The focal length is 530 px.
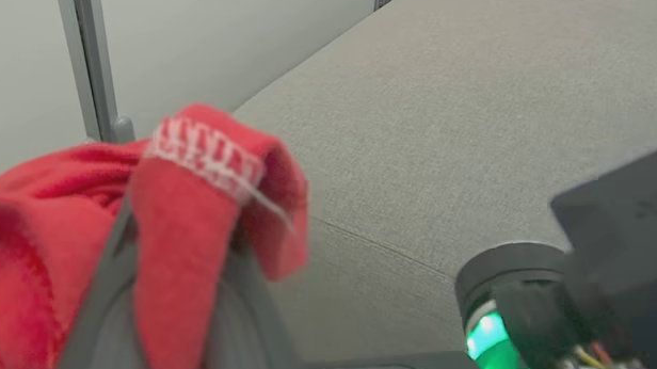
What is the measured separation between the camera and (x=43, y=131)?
2.177 ft

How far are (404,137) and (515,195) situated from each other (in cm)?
11.8

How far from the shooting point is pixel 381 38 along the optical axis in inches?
30.93

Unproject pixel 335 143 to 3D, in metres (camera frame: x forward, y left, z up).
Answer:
(0.557, -0.006, 0.043)

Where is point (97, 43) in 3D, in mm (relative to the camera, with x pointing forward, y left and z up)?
(697, 330, 207)

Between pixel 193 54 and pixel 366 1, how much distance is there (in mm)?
754

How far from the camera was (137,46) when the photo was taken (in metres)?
0.774

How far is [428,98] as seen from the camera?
0.617 meters

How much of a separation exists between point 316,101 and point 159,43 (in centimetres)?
34.9

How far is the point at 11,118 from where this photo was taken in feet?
1.987

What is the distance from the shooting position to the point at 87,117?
2.410 feet

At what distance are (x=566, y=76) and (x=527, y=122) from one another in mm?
132

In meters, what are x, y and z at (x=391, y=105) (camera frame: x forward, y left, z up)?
(0.607, -0.067, 0.089)

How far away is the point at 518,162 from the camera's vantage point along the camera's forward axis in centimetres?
52.4

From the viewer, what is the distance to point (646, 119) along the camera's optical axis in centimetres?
60.7

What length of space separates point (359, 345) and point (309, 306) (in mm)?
53

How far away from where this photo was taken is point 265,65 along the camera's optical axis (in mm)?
1155

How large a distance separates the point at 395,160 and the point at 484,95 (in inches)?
6.33
